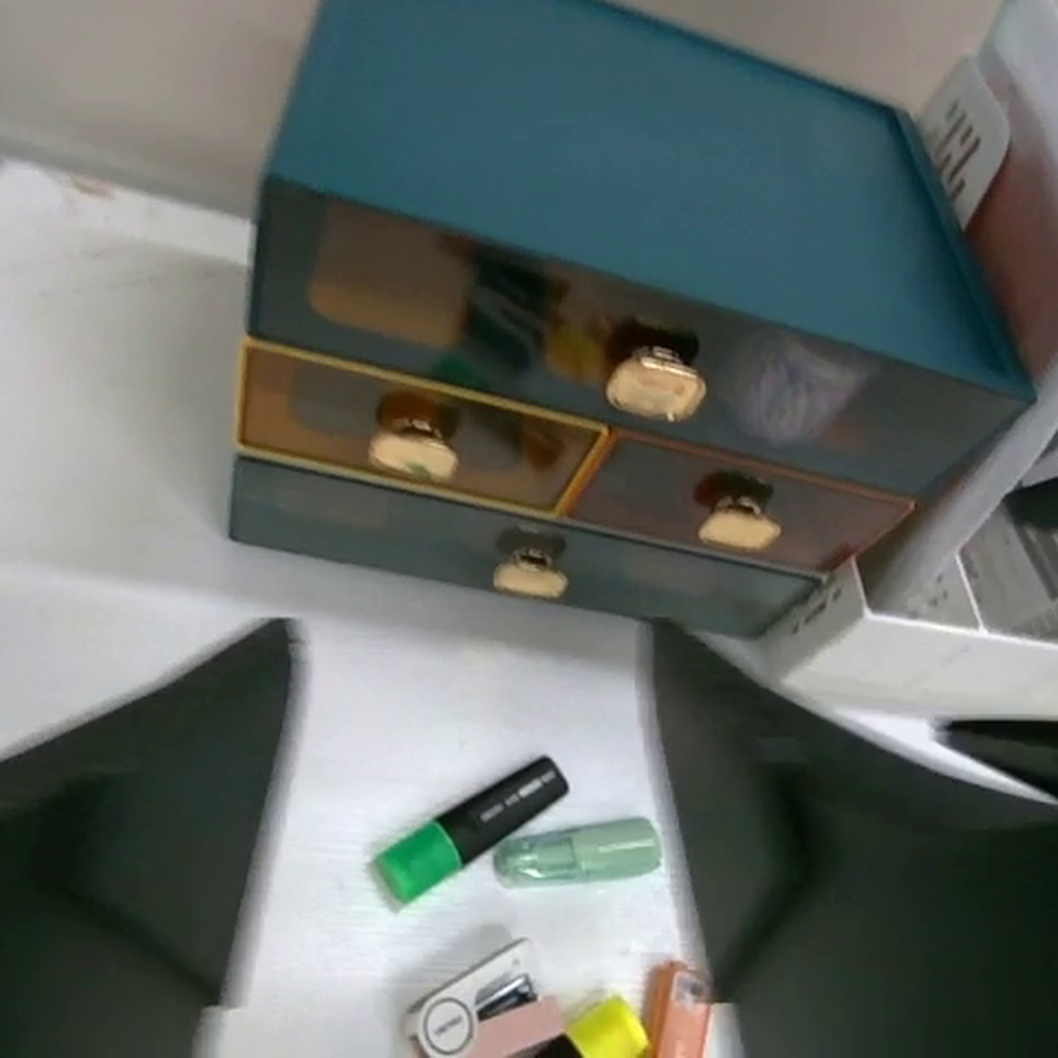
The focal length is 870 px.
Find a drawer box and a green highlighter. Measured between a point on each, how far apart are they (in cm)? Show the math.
Drawer box: at (627, 199), depth ≈ 35.0 cm
Green highlighter: at (474, 829), depth ≈ 41.2 cm
Difference across the image ≈ 28.4 cm
Depth difference = 41.2 - 35.0 = 6.2 cm
Total distance = √(difference across the image² + depth difference²) = √(28.4² + 6.2²) = 29.1 cm
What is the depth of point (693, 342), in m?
0.34
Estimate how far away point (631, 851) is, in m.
0.43
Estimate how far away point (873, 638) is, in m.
0.48
